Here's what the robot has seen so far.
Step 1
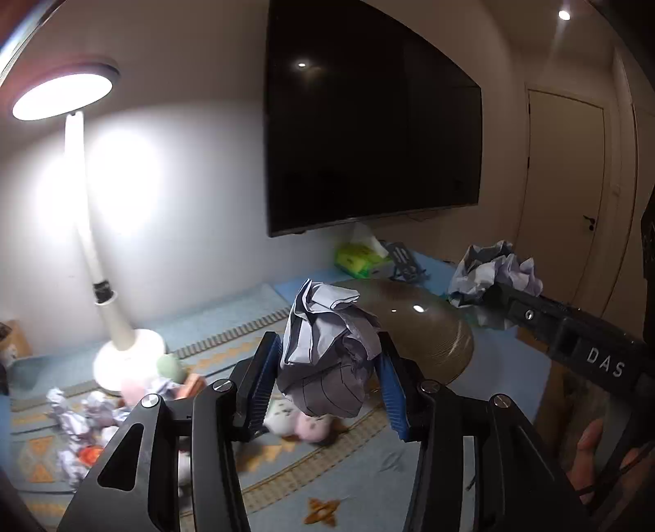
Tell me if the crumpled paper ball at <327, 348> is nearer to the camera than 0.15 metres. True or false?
True
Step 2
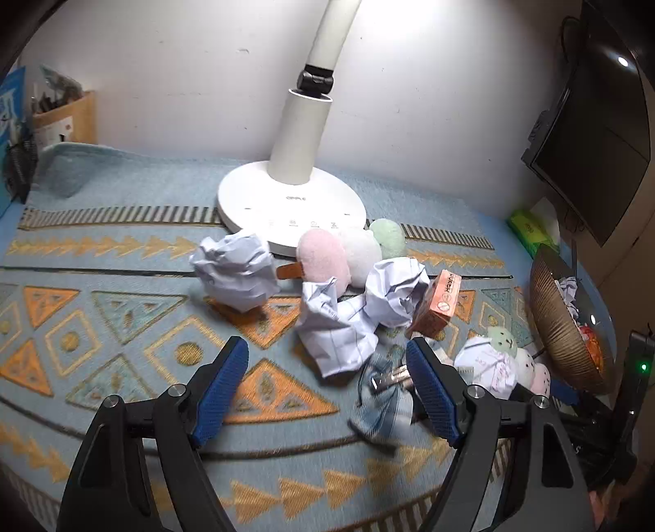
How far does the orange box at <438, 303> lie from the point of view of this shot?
Depth: 0.168 metres.
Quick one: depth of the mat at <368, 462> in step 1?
The camera is 0.222 metres from the mat at <368, 462> in step 1.
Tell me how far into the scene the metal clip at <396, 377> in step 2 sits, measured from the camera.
It's roughly 0.147 metres from the lens.
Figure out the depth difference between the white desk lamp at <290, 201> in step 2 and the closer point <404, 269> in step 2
My estimate is 0.070 metres.
